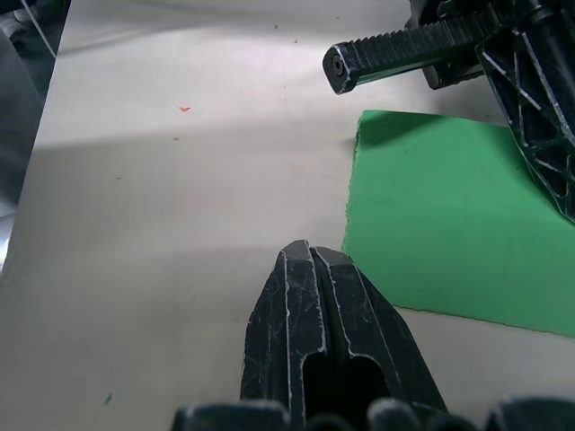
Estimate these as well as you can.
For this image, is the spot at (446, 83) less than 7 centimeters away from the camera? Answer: no
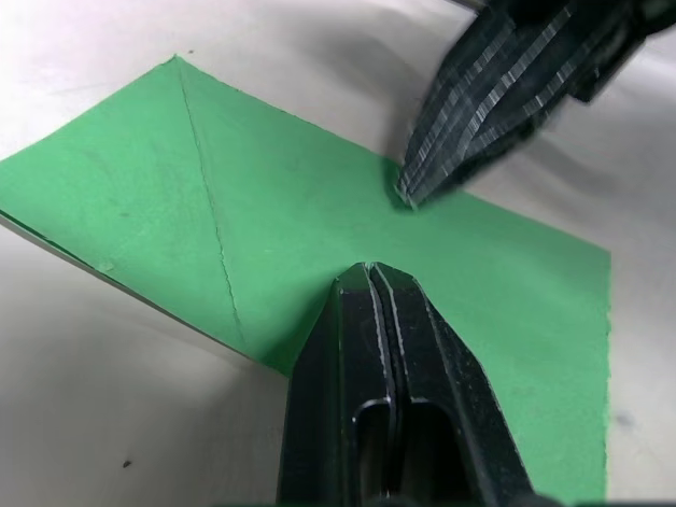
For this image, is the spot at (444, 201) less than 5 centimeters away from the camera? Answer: no
